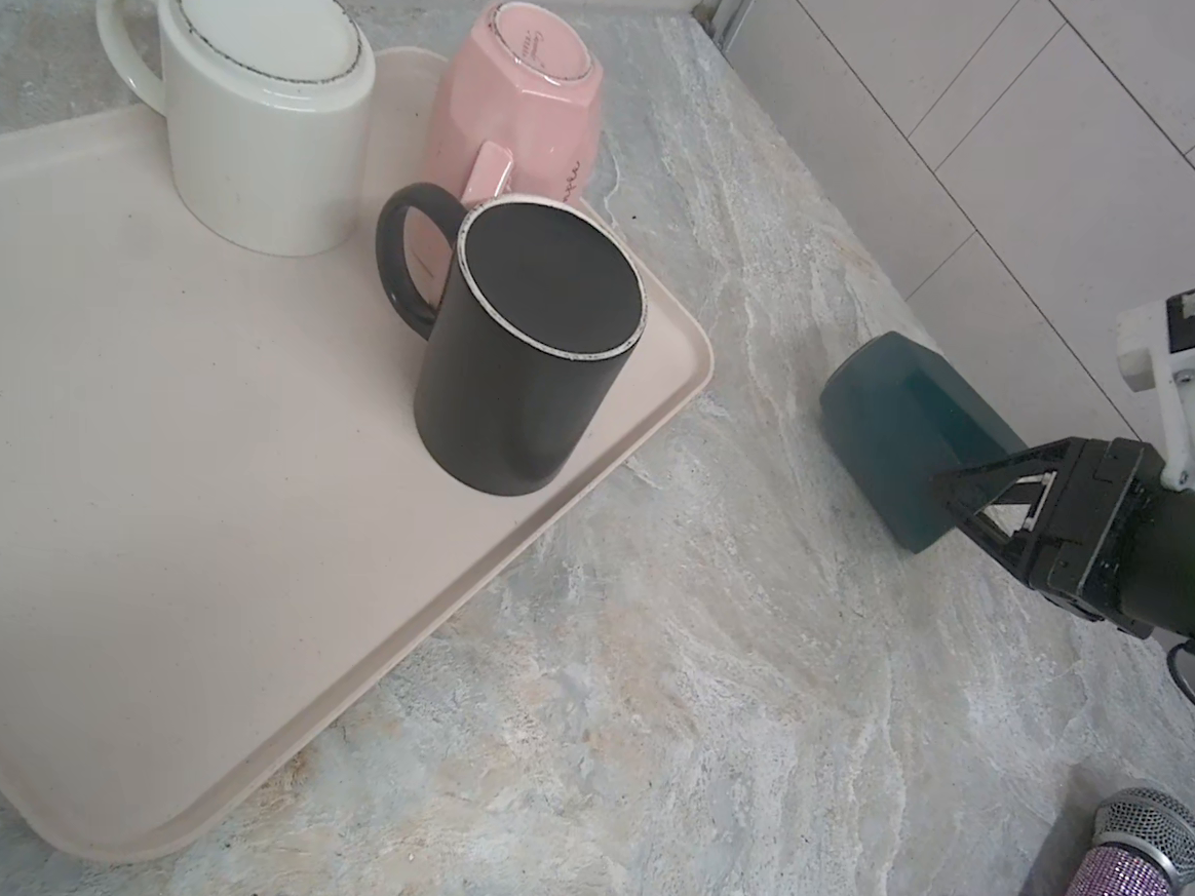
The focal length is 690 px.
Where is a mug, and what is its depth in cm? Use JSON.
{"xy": [257, 95], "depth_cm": 27.0}
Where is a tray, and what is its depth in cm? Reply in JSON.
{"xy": [59, 420], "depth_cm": 26.3}
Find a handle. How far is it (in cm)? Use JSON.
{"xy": [428, 198], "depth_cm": 28.1}
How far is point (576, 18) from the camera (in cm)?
54.2
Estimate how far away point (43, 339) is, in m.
0.273
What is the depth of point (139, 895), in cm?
21.8
